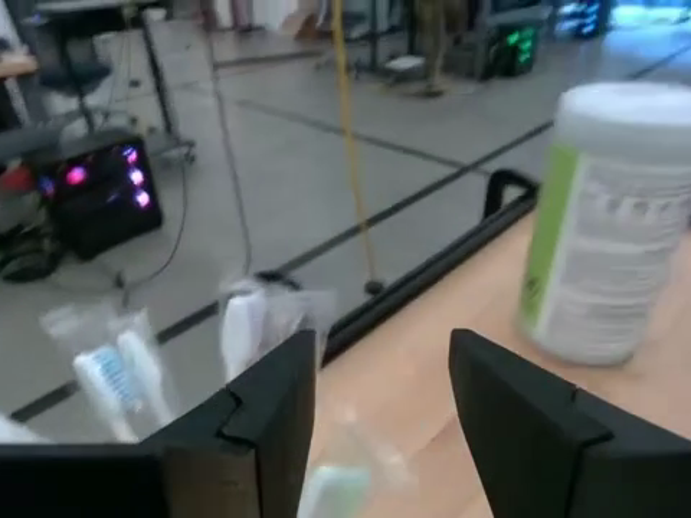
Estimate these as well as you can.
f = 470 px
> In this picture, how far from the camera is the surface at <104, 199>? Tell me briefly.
Depth: 2.11 m.
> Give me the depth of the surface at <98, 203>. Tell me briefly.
2.10 m, roughly.
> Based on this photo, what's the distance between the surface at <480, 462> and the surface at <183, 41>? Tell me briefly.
Around 6.24 m, point to point.
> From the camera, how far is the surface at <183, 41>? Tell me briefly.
That's 5.43 m.
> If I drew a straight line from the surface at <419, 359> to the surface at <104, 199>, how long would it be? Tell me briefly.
Estimated: 2.09 m.
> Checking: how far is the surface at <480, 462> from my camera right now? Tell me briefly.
Its depth is about 0.09 m.
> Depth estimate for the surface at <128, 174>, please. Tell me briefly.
It's roughly 2.16 m from the lens.
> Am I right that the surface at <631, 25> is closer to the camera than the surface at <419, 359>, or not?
No.
